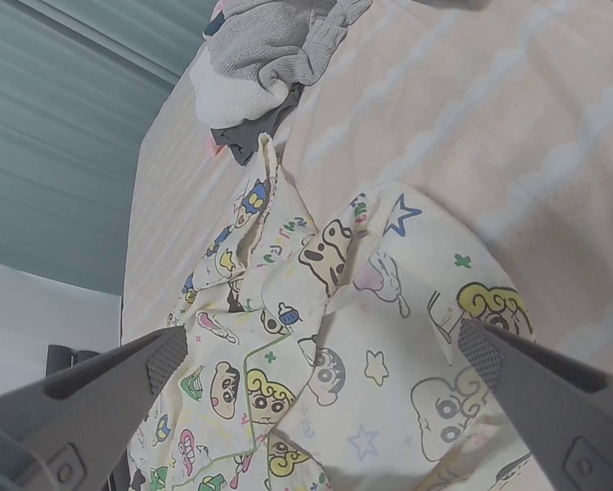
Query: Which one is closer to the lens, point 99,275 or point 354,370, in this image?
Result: Point 354,370.
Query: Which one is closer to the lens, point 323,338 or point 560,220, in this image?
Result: Point 560,220.
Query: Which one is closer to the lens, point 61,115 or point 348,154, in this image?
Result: Point 348,154.
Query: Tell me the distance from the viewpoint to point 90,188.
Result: About 54.4 inches.
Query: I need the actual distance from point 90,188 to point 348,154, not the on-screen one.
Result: About 67.1 inches.
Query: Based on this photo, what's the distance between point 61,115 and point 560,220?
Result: About 66.7 inches.
